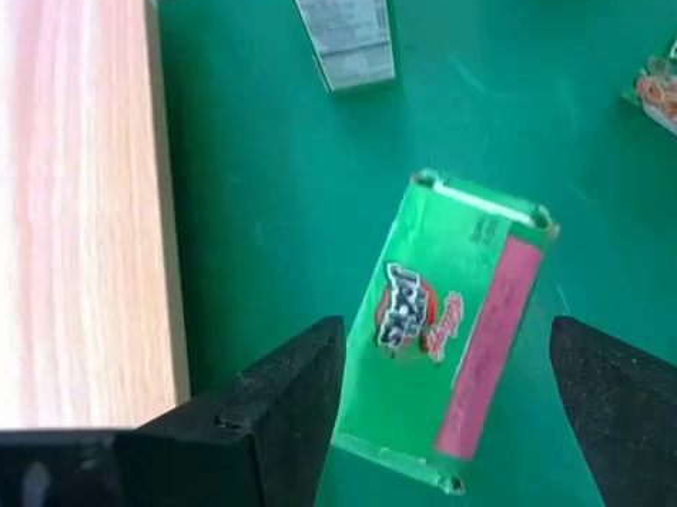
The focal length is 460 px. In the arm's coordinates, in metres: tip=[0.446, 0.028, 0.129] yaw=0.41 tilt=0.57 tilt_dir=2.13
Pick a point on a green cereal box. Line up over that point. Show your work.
Green cereal box: at (439, 315)
Where the gripper would land: (450, 337)
Gap right in the image ~ -0.003 m
Gap up in the image ~ 0.006 m
Image right, in the arm's axes = (cos(yaw), sin(yaw)) = (cos(0.41), sin(0.41)) = (0.917, 0.399)
Image up, in the arm's axes = (-sin(yaw), cos(yaw)) = (-0.399, 0.917)
Move = gap right * image right + gap up * image up = -0.003 * (0.917, 0.399) + 0.006 * (-0.399, 0.917) = (-0.005, 0.004) m
Target = tip + move = (0.446, 0.028) + (-0.005, 0.004) = (0.441, 0.032) m
Distance to move = sqrt((-0.005)**2 + 0.004**2) = 0.006 m
Already lined up (within 0.02 m)? 0.006 < 0.02, so yes
